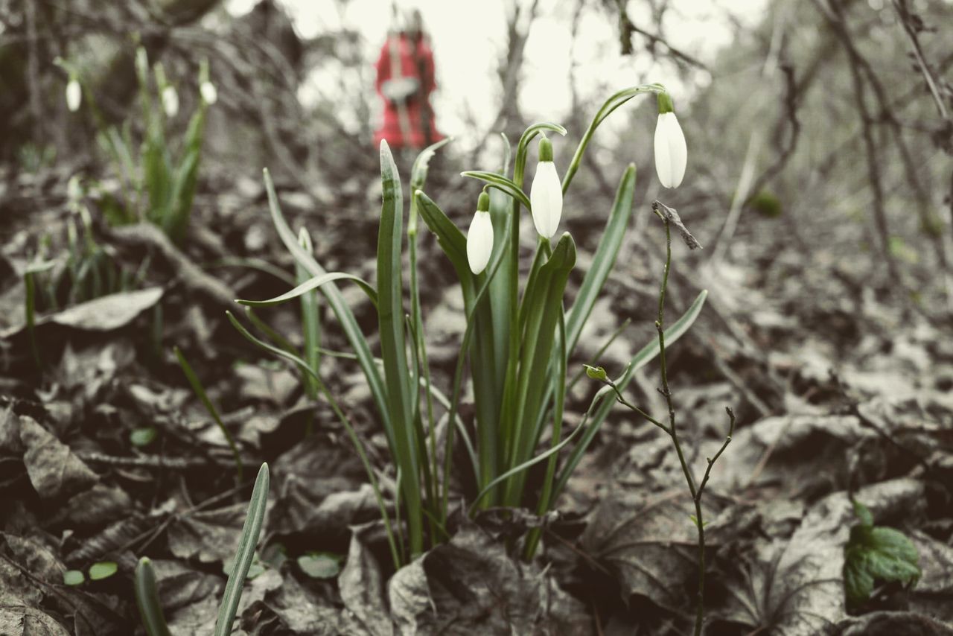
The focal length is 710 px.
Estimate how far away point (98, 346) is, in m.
0.297
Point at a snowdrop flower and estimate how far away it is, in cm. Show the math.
Position in the image: (546, 193)
Endpoints: (545, 138), (546, 237)
Apparent span = √((546 - 545)² + (237 - 138)²) = 99 px
Physical span ≈ 2.4 cm
Distance = focal length × physical span / apparent span = 710 × 2.4 / 99 = 17.2 cm
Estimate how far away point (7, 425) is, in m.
0.224
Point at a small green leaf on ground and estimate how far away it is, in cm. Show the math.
Position in the image: (877, 558)
Endpoints: (864, 602), (882, 527)
Apparent span = √((882 - 864)² + (602 - 527)²) = 77 px
Physical span ≈ 2.4 cm
Distance = focal length × physical span / apparent span = 710 × 2.4 / 77 = 22.1 cm
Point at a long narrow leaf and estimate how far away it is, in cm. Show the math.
Position in the image: (397, 342)
Endpoints: (383, 141), (415, 556)
Apparent span = √((415 - 383)² + (556 - 141)²) = 416 px
Physical span ≈ 11.9 cm
Distance = focal length × physical span / apparent span = 710 × 11.9 / 416 = 20.3 cm
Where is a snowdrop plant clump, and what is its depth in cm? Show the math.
Position in the image: (492, 336)
Endpoints: (393, 557), (622, 91)
Apparent span = √((622 - 393)² + (557 - 91)²) = 519 px
Physical span ≈ 16.0 cm
Distance = focal length × physical span / apparent span = 710 × 16.0 / 519 = 21.9 cm
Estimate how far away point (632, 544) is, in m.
0.233
